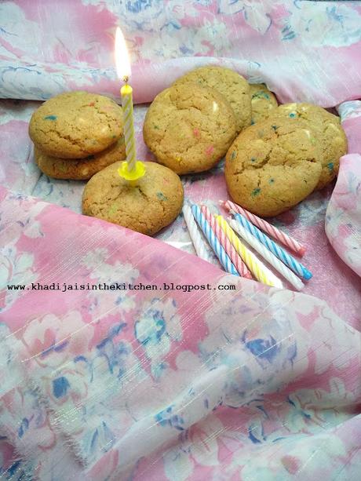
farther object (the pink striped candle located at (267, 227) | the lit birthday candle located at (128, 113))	the pink striped candle
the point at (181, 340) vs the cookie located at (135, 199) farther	the cookie located at (135, 199)
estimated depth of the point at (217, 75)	0.501 meters
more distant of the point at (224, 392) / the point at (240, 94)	the point at (240, 94)
